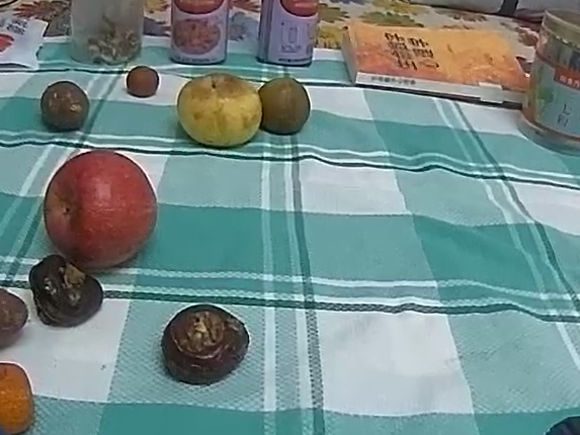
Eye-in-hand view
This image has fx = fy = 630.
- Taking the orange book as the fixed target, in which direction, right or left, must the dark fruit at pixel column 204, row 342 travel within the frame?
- Right
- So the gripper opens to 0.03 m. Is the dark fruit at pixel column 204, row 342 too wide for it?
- Yep
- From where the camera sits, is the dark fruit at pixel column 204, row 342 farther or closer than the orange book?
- Closer
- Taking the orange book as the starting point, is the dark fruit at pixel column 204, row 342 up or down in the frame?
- Down
